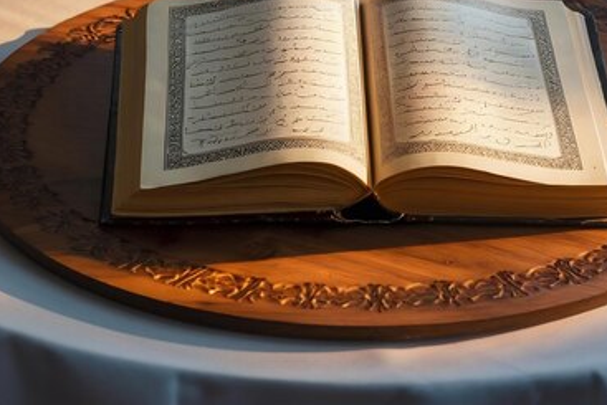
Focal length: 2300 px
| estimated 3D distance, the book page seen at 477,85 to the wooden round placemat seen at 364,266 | 0.15 meters |
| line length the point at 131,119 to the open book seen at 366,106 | 0.14 meters |
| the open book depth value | 1.36 meters |
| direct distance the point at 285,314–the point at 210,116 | 0.16 meters |
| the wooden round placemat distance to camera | 1.26 meters |
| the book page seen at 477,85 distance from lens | 1.36 meters |
